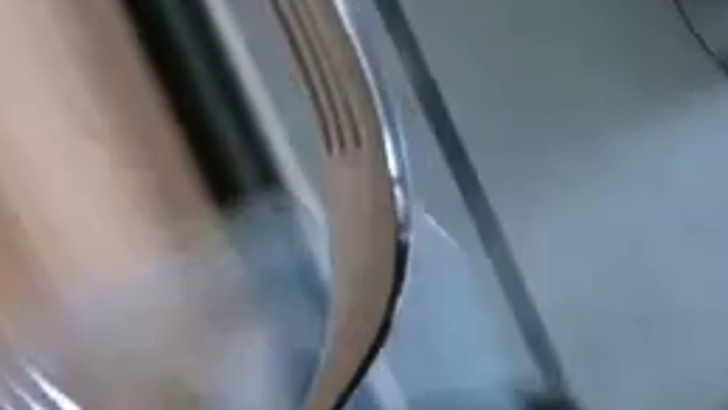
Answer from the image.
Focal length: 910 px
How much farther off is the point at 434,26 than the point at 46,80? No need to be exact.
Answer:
1.7 meters
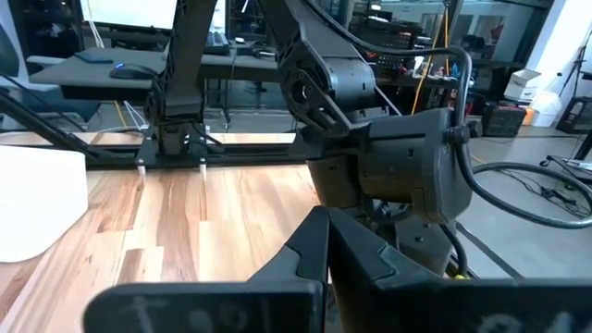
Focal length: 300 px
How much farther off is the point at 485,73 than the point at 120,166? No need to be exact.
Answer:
4.3 meters
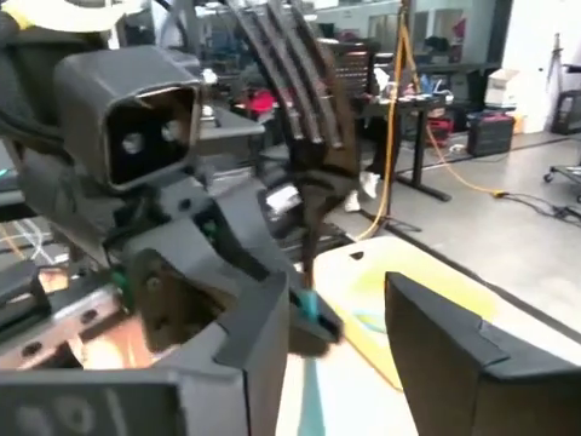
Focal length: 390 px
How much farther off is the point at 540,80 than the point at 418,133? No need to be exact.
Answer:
1.7 meters
